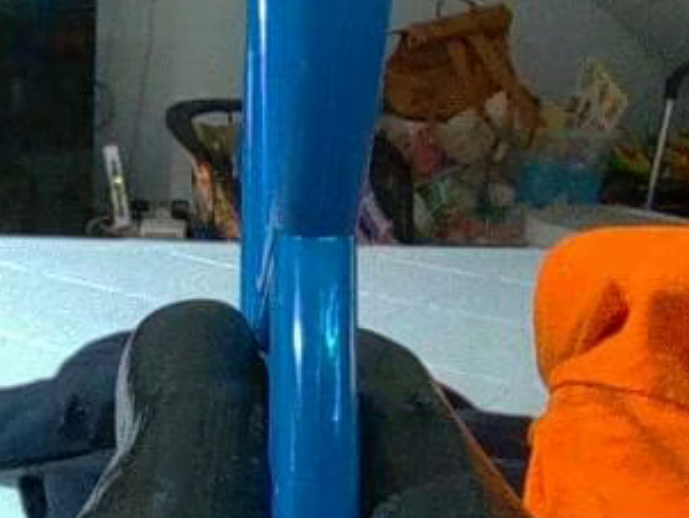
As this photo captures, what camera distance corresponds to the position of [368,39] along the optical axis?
0.068 metres

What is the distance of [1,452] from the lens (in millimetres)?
343

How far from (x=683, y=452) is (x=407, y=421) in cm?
18.3

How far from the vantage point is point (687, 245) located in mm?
264

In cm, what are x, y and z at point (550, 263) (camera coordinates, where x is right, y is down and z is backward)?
(6.6, 0.2, -31.4)

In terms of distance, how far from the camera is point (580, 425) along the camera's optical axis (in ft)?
0.839

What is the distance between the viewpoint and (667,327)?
9.77 inches

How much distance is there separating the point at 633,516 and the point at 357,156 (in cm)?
19.7

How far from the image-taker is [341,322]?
0.231ft

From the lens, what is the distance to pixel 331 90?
0.068 m

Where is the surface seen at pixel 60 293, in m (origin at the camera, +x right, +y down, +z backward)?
(-0.190, 0.023, -0.603)

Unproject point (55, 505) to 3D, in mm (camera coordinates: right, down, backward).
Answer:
(-93, 80, -288)

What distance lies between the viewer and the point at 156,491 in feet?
0.210

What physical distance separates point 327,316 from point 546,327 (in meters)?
0.234

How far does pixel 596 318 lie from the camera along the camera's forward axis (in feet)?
0.881
